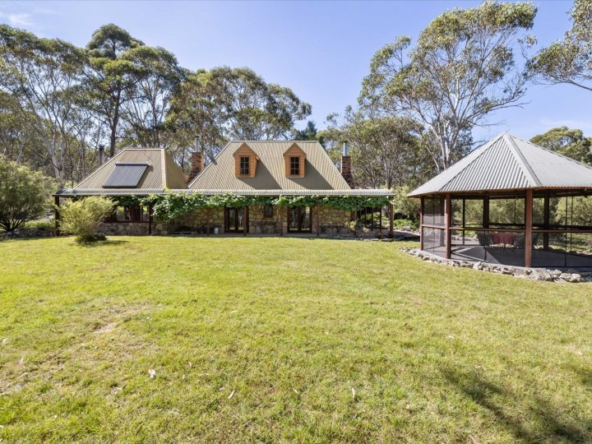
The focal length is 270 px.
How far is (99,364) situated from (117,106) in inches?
1210

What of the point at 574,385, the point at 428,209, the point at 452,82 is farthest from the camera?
the point at 452,82

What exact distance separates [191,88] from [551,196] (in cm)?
3034

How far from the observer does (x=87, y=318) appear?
168 inches

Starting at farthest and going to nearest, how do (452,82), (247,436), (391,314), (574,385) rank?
1. (452,82)
2. (391,314)
3. (574,385)
4. (247,436)

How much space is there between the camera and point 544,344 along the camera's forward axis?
365 cm

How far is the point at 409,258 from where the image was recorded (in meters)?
9.73

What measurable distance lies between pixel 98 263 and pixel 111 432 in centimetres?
691

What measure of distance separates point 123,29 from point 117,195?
22364mm

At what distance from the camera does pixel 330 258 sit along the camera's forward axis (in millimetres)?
9163

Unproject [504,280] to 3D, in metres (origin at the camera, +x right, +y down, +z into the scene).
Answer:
(5.54, 1.56, 6.89)

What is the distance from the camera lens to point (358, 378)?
2.92m

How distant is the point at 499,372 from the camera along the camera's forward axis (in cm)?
303

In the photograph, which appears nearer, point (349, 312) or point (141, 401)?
point (141, 401)

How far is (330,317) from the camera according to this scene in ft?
14.4

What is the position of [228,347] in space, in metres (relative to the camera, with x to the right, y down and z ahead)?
(-0.86, 1.61, 3.47)

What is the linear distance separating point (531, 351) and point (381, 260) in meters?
5.70

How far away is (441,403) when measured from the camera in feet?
8.50

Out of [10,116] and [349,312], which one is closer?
[349,312]

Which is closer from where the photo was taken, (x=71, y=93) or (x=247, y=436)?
(x=247, y=436)

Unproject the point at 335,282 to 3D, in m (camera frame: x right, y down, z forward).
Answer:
(0.99, 1.46, 6.42)

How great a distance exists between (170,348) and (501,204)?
20.0m

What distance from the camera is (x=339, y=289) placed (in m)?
5.93
